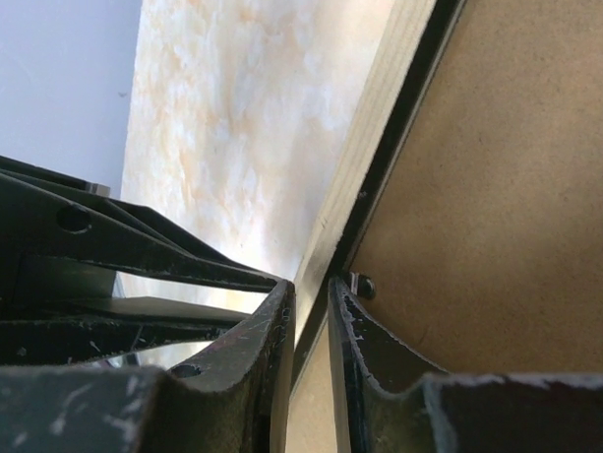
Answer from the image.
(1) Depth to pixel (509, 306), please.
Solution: around 9.9 cm
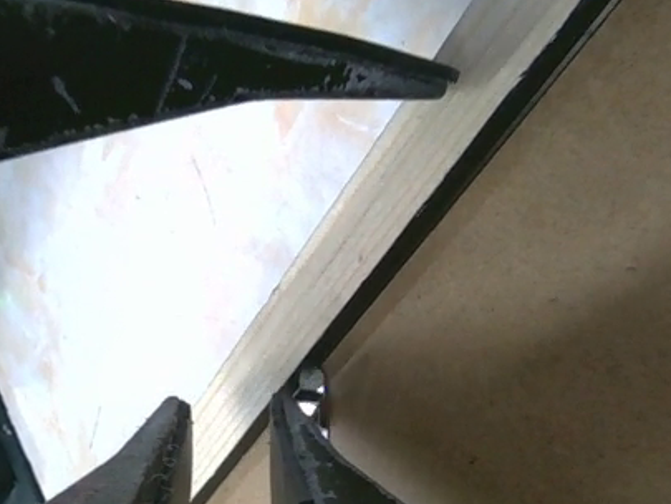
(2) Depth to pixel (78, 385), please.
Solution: around 24.6 cm
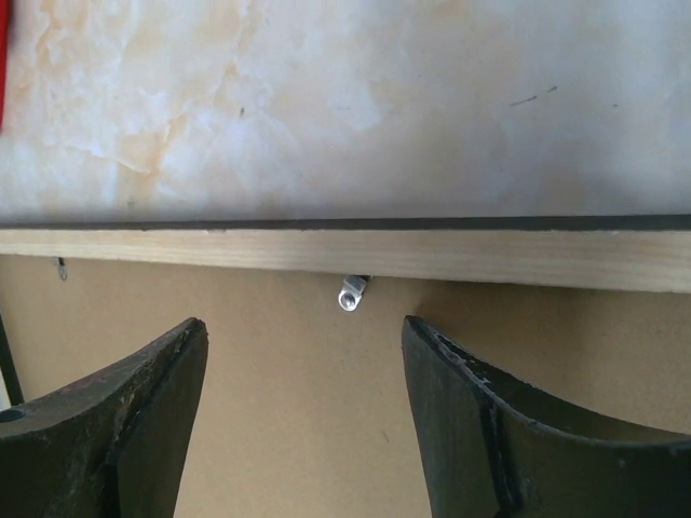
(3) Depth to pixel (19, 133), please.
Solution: around 26.4 cm
